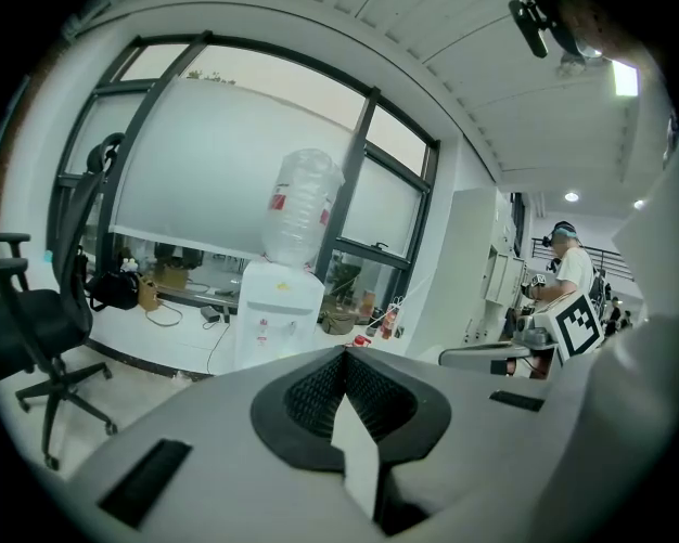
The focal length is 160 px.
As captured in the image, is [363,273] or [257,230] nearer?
[257,230]

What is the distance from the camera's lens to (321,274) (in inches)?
47.82

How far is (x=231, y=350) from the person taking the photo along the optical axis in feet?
2.467

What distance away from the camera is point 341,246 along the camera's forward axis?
1.271 meters

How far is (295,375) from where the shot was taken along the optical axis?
0.073 meters

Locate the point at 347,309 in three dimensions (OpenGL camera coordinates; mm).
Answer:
(78, -368, -1559)

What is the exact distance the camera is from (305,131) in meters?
1.012

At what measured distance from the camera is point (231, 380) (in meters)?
0.063

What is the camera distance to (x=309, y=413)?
71 millimetres

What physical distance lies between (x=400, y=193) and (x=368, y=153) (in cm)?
50.3

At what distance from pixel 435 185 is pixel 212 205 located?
2.058 m

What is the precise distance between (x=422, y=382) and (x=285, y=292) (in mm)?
556

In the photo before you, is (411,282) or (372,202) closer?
(372,202)

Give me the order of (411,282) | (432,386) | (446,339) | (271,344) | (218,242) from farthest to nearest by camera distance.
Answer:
1. (411,282)
2. (446,339)
3. (218,242)
4. (271,344)
5. (432,386)

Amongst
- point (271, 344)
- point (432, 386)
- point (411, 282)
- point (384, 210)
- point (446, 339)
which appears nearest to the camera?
point (432, 386)

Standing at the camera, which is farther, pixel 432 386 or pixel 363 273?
pixel 363 273

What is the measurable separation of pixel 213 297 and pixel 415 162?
232.6 cm

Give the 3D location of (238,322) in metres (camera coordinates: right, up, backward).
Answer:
(-0.366, -0.184, -0.526)

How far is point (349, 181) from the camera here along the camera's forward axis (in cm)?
118.2

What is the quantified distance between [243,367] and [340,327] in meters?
0.762

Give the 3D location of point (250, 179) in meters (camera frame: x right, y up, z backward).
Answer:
(-0.609, 0.625, -0.948)

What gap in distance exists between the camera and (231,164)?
0.872 metres

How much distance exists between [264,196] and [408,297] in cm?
151.9
